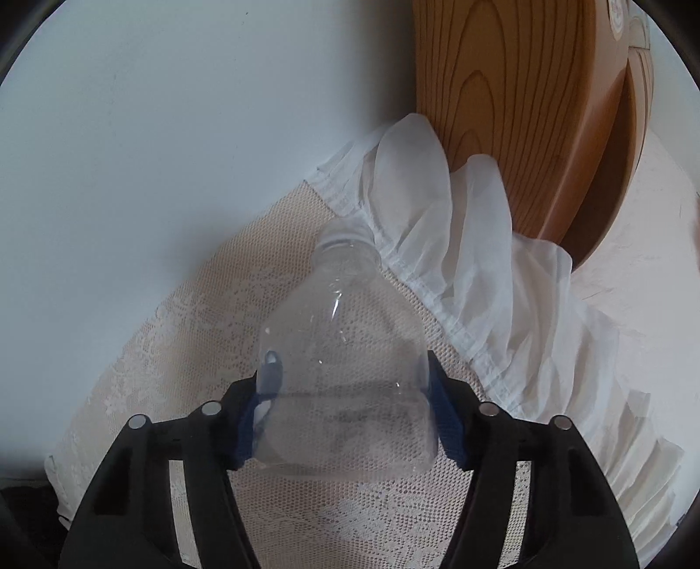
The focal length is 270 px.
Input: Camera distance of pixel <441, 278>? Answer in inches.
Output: 5 inches
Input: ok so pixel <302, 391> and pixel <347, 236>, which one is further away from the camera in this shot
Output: pixel <347, 236>
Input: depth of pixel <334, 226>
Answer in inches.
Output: 5 inches
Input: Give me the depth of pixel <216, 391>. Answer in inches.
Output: 5 inches
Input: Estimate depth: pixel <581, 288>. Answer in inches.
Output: 4 inches
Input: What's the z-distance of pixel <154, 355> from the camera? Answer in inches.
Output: 5 inches
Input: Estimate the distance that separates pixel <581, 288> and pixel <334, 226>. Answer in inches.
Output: 5 inches
